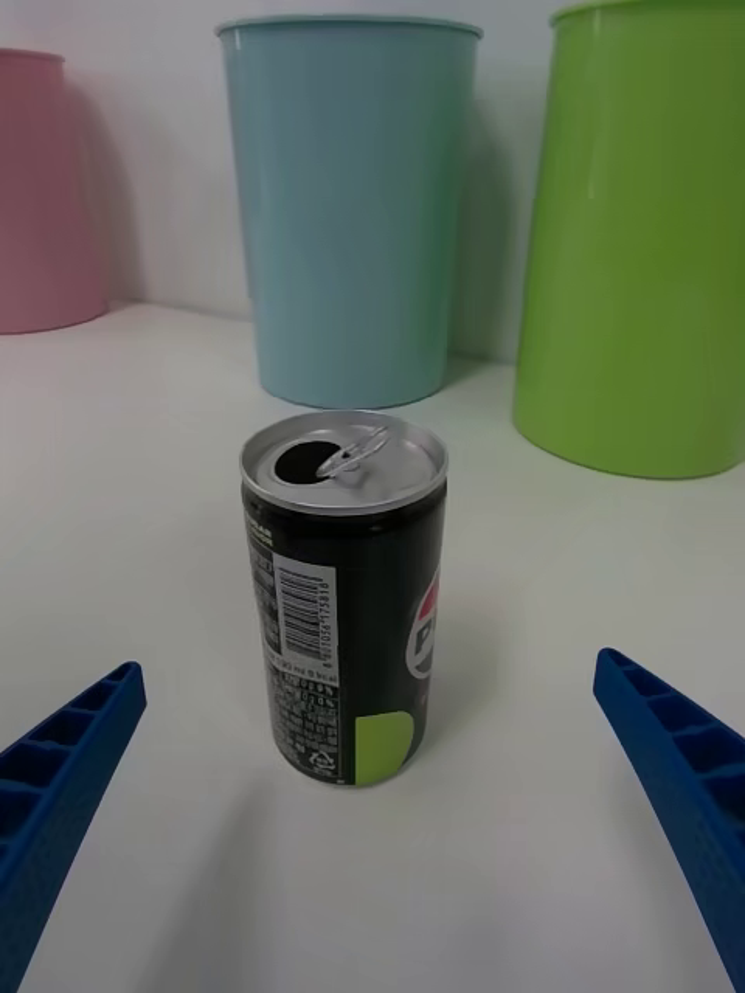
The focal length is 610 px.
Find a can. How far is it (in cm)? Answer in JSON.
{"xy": [343, 598], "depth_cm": 14.3}
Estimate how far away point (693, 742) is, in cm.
10.9
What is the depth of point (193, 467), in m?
0.360
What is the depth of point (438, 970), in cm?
14.6
